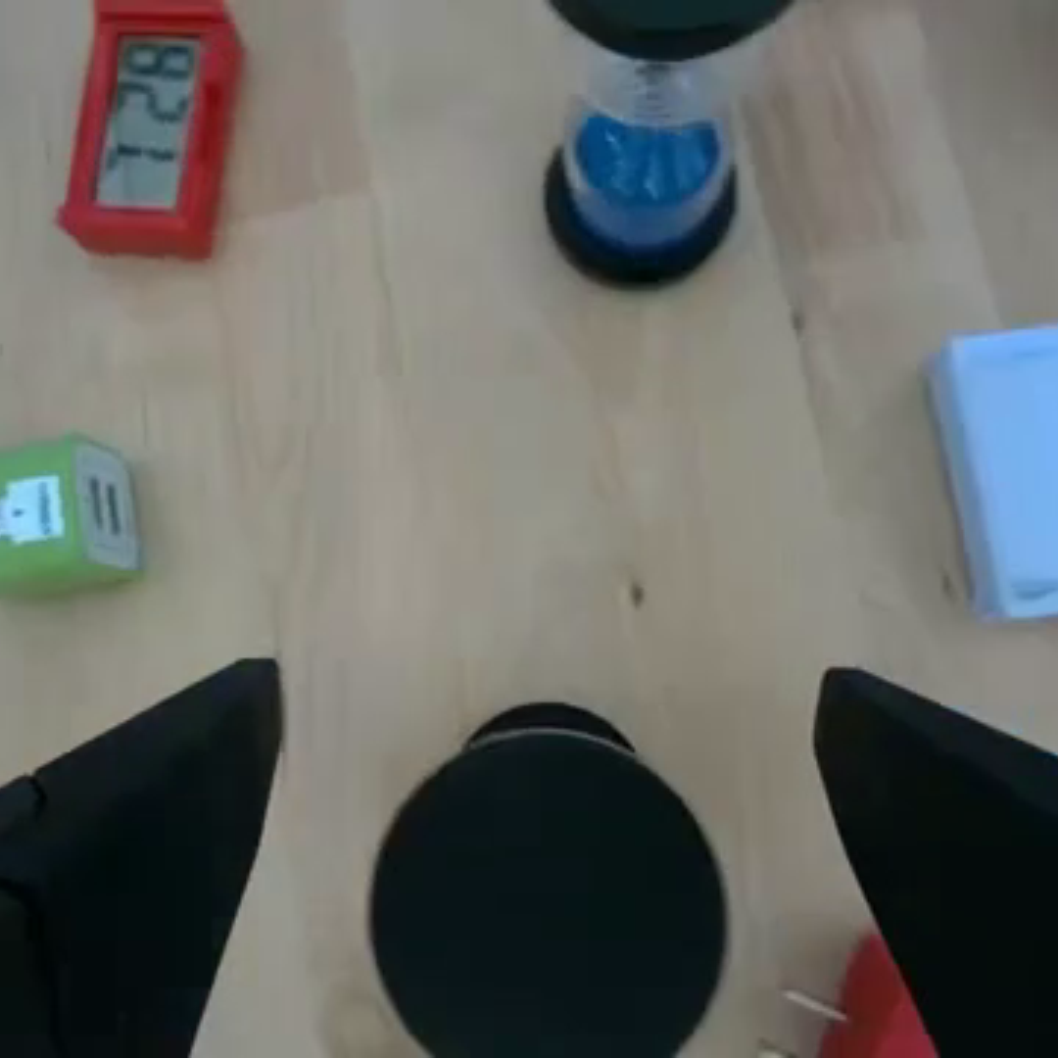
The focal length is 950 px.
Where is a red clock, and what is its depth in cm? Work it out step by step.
Position in the image: (168, 54)
Edge pixels: (80, 114), (229, 137)
Size in pixels = sqrt((229 - 80)**2 + (137 - 114)**2) = 151 px
Real size ~ 3.7 cm
Distance from the camera = focal length * real size / size in pixels = 950 * 3.7 / 151 = 23.3 cm
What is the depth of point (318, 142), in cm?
24.4
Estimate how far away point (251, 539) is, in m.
0.232
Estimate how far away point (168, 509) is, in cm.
23.5
